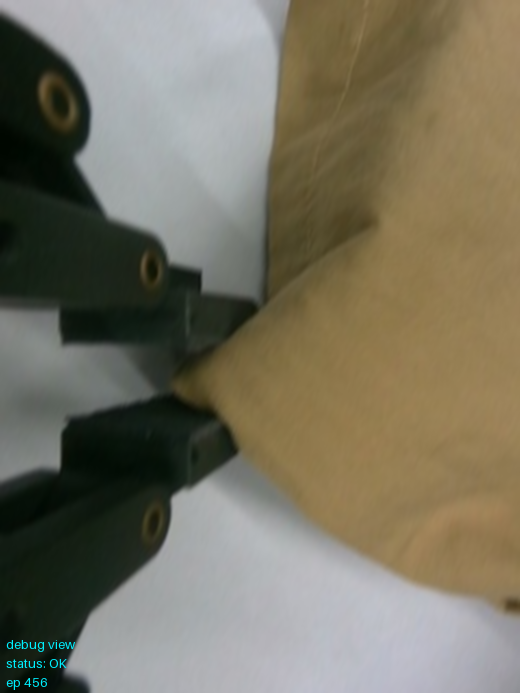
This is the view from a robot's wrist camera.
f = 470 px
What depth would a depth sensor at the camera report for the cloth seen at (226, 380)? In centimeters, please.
8.4 centimeters
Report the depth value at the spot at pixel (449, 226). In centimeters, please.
9.1 centimeters
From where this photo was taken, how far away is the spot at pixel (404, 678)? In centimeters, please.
14.8 centimeters
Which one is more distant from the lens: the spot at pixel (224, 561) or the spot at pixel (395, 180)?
the spot at pixel (224, 561)
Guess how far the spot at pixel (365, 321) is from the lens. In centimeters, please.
7.9 centimeters
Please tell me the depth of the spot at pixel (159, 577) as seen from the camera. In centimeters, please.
12.1 centimeters
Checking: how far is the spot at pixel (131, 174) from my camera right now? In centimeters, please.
10.8 centimeters
